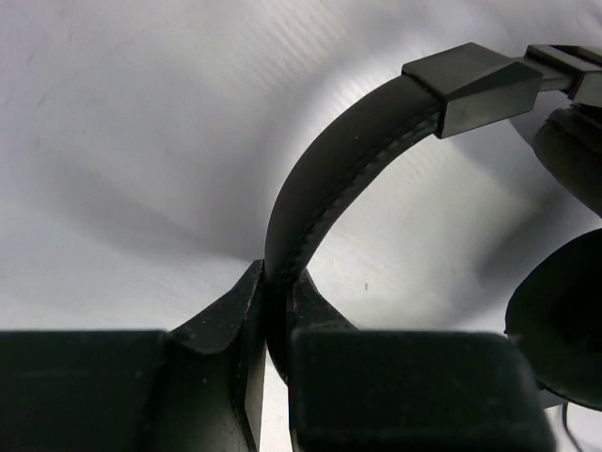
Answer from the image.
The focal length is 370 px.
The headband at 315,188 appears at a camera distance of 97 mm.
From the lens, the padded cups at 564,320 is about 150 mm away.
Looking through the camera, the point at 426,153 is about 154 mm away.
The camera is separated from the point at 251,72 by 124 mm.
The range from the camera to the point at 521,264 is 200 mm.
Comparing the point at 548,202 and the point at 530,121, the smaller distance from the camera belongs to the point at 530,121.
